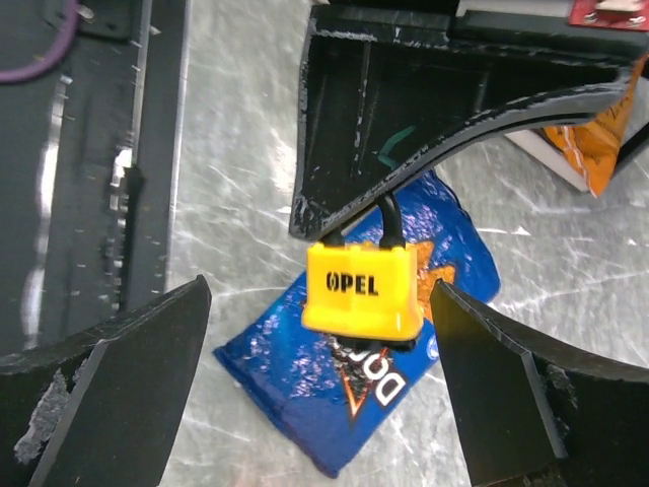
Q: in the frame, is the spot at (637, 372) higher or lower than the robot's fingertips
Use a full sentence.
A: The spot at (637, 372) is lower in the frame.
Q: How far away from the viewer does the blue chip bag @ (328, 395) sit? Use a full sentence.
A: Judging by eye, the blue chip bag is 37.5 centimetres from the camera.
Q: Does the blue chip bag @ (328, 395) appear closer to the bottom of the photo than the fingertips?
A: Yes.
